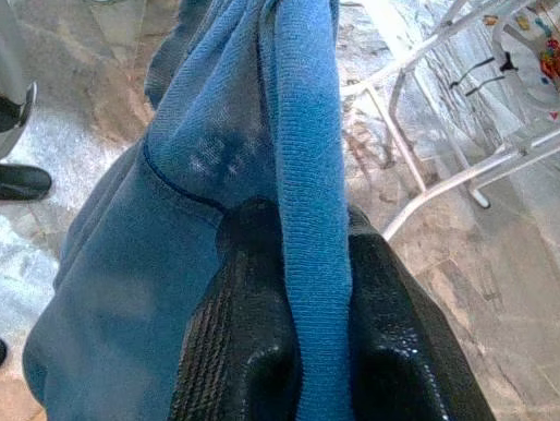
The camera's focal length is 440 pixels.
### Checking: how far is the surface at (43, 58) from the surface at (472, 278)? Use centimeters. A rough figure will do.
120 cm

### the depth at the surface at (420, 260)? Use centimeters. A rough figure will do.
118 cm

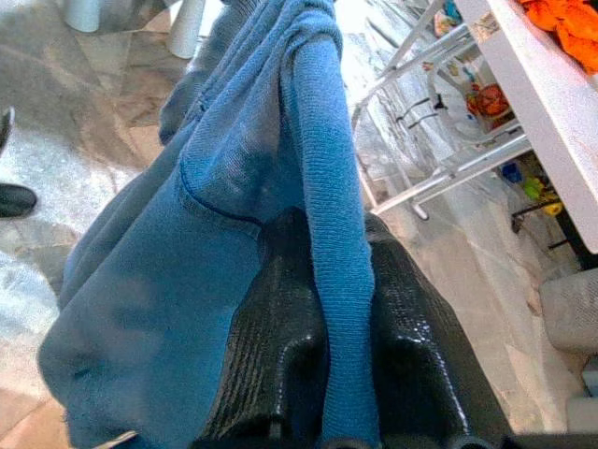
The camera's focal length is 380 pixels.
### Checking: how far is the surface at (525, 37) from the surface at (334, 384)? Use centimeters. A rough figure will do.
70 cm

### the depth at the surface at (249, 66)? Use centimeters. A rough figure will do.
10 cm

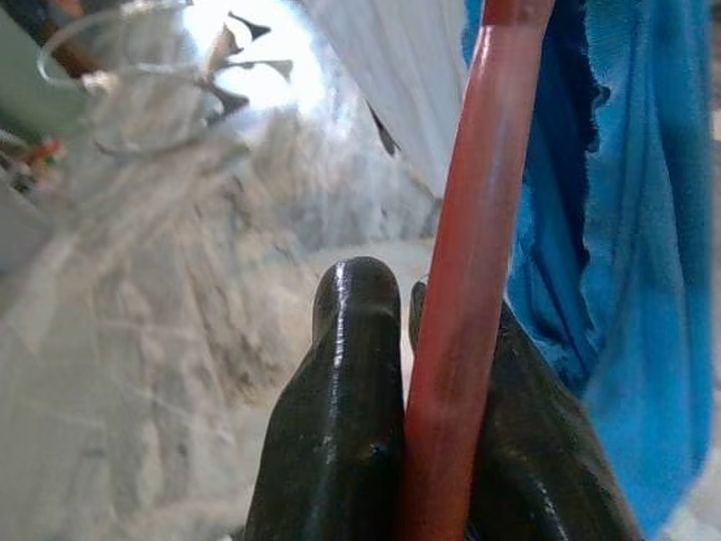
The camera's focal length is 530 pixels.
### Checking: how far is the surface at (451, 195) from the surface at (222, 446)? Use centimeters. A rough figure will do.
108 cm

### the depth at the surface at (363, 242)? Use centimeters. A rough figure will do.
117 cm

